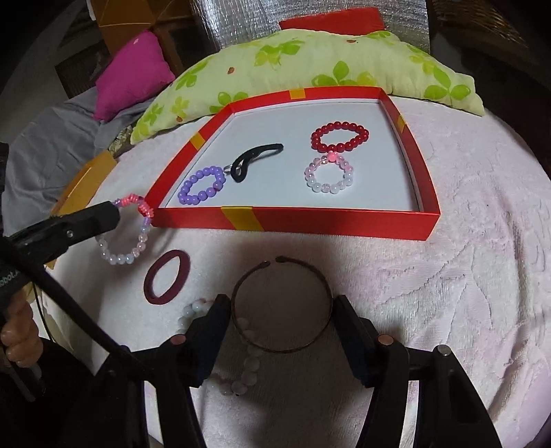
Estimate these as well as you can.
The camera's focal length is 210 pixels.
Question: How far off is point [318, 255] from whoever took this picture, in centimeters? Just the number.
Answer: 14.3

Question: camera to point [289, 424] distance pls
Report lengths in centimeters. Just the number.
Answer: 8.9

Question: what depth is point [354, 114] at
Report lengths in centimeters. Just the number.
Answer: 23.5

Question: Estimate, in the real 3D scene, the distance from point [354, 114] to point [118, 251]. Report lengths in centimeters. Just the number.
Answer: 35.5

